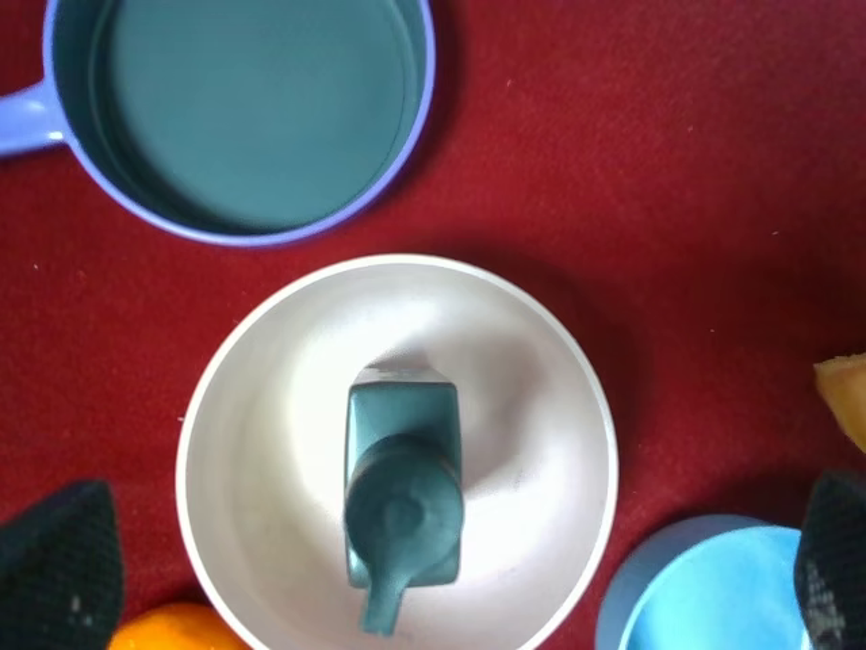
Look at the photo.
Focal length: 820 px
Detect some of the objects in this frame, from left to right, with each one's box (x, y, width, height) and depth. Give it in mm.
blue cup: [0, 0, 436, 246]; 350 mm
white bowl: [176, 255, 442, 395]; 327 mm
green toy faucet: [344, 368, 120, 268]; 208 mm
blue cup: [595, 515, 216, 135]; 364 mm

